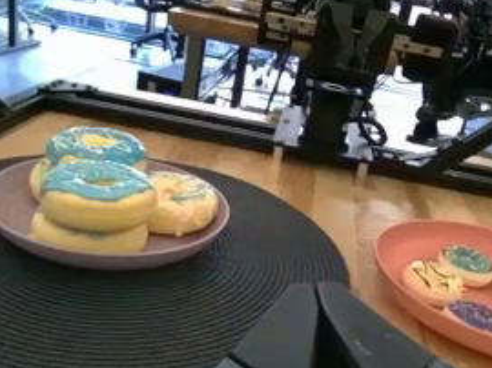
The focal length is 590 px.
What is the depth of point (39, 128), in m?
0.710
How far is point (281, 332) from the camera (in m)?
0.083
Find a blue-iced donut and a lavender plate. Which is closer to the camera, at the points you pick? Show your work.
Blue-iced donut: pixel (97, 192), depth ≈ 41.6 cm
Lavender plate: pixel (8, 201), depth ≈ 46.2 cm
Compare the depths: 41.6 < 46.2
Closer: blue-iced donut
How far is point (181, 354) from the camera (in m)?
0.368
